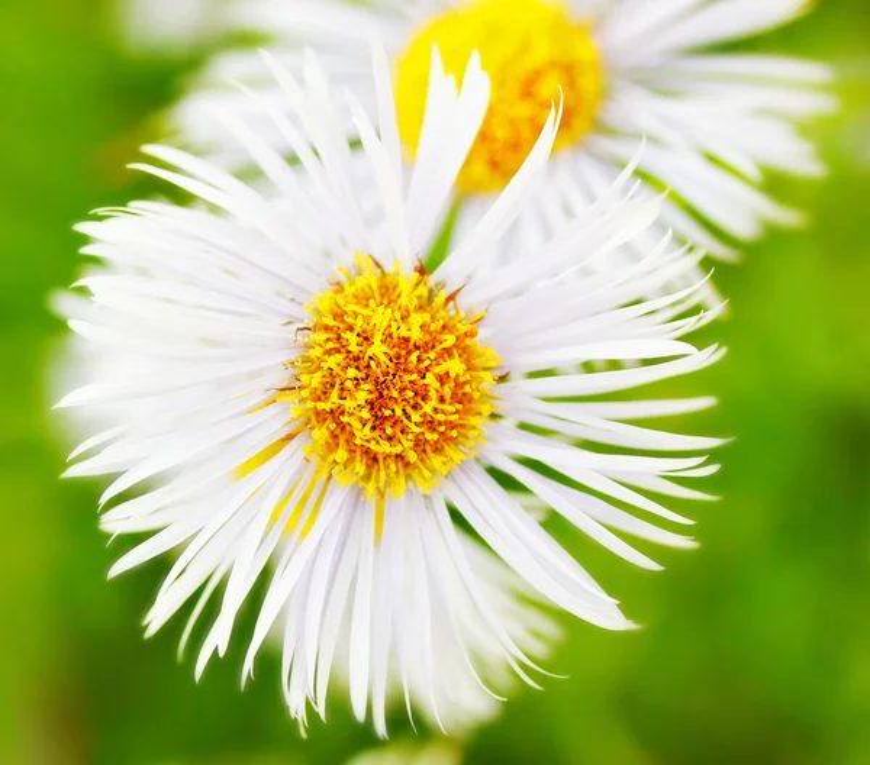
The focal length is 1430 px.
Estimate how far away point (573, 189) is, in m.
0.084
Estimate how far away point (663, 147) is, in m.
0.083
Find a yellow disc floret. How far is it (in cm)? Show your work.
Pixel: (392, 381)
Endpoints: (371, 260), (400, 491)
Apparent span = √((400 - 371)² + (491 - 260)²) = 233 px
Real span ≈ 1.2 cm
Distance = focal length · real span / apparent span = 1430 · 1.2 / 233 = 7.4 cm
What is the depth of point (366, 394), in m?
0.073
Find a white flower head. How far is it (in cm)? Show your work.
Pixel: (380, 397)
Endpoints: (84, 229), (688, 542)
Apparent span = √((688 - 84)² + (542 - 229)²) = 680 px
Real span ≈ 3.5 cm
Distance = focal length · real span / apparent span = 1430 · 3.5 / 680 = 7.4 cm
